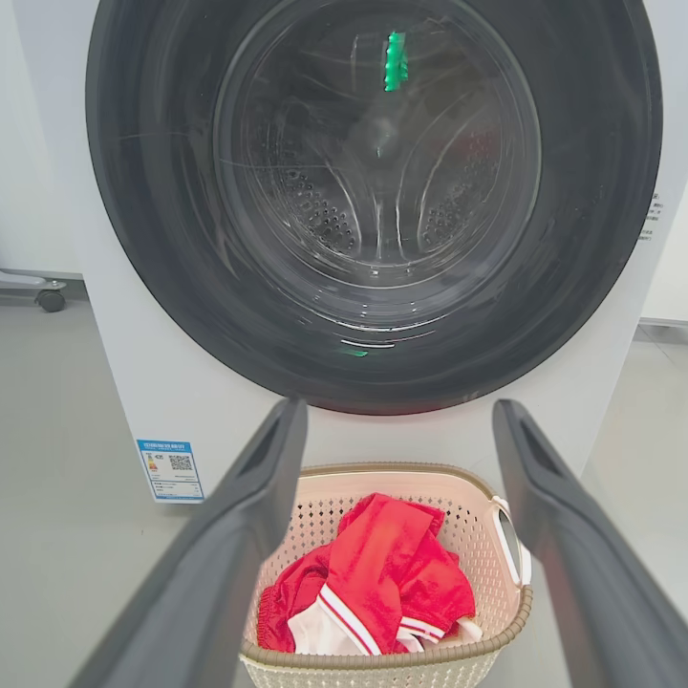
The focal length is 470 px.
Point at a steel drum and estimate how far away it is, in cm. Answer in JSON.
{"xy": [376, 182], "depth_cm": 48.0}
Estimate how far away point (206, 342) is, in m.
0.501
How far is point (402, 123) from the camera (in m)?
0.449
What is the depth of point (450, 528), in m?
0.552
